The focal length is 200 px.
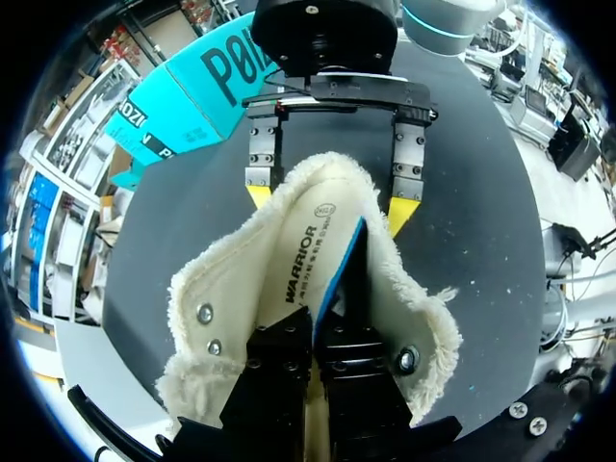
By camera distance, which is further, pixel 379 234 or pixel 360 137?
pixel 360 137

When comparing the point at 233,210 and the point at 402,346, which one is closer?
the point at 402,346

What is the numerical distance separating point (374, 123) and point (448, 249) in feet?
0.50

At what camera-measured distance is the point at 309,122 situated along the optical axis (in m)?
0.22

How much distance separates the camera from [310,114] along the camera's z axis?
0.22 meters

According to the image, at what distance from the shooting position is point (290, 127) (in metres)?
0.22

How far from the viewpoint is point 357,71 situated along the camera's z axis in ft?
0.32

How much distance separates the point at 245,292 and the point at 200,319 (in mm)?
29

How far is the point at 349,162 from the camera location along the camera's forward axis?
0.13m

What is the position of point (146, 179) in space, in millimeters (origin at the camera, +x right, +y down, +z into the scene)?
(-330, -113, 292)

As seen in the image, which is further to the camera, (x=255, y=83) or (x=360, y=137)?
(x=255, y=83)

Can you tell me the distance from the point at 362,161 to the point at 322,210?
0.290 ft

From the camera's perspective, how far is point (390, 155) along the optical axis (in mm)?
176

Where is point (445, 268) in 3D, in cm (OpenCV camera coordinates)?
(10.2, 2.4, 13.2)

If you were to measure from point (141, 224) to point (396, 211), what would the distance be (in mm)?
363

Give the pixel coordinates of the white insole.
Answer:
[303, 260]

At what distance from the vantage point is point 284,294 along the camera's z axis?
10.8cm

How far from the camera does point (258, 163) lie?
13.2 cm
